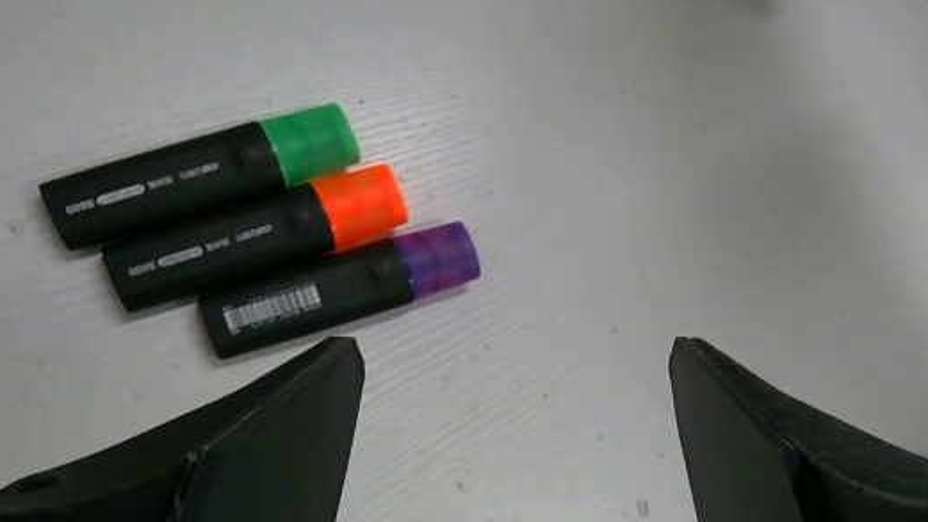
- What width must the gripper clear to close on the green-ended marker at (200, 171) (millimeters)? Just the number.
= 25
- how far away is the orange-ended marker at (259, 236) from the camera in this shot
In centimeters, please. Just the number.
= 24.6
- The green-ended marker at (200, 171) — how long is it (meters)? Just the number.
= 0.104
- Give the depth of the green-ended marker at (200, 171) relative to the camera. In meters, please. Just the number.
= 0.240
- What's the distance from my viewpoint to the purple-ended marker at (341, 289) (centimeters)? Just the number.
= 25.6
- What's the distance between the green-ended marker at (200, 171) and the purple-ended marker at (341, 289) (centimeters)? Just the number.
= 6.3
